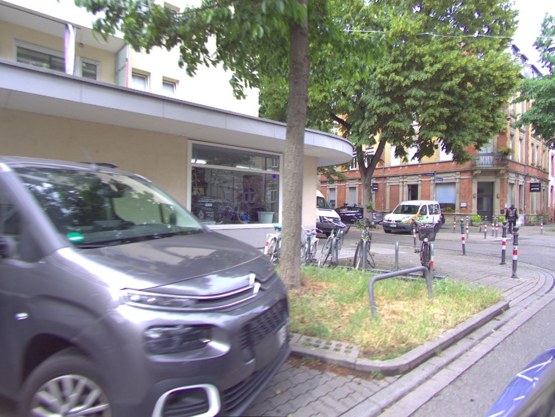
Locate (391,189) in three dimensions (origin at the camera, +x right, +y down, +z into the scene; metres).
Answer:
(10.84, -1.76, 33.92)

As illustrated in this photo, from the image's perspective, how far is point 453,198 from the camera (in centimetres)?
2925

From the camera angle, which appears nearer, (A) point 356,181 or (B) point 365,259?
(B) point 365,259

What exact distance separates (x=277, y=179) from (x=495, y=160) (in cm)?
2357

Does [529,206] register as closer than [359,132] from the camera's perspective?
No

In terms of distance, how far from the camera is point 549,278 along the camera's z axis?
731 cm

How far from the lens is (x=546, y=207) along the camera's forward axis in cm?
3664

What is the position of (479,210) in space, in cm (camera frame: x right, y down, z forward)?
(1563, 13, 2807)

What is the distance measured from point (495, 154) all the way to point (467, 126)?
12.6 metres

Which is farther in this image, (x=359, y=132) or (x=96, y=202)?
(x=359, y=132)

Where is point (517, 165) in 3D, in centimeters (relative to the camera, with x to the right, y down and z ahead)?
(1922, -335, 2931)

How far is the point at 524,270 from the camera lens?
8.19 meters

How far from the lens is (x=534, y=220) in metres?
31.1

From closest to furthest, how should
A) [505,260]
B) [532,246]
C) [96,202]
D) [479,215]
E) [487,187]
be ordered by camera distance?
[96,202]
[505,260]
[532,246]
[479,215]
[487,187]

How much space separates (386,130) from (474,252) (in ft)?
25.1

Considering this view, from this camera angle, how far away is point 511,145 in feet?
86.4

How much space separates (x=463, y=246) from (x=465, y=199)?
17.0m

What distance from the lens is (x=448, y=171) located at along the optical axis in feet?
96.3

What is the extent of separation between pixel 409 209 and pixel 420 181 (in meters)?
12.2

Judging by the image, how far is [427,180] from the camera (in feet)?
101

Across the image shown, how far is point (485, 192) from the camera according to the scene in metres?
28.1

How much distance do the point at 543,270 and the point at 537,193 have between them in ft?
100

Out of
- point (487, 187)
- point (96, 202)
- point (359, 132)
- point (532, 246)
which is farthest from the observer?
point (487, 187)
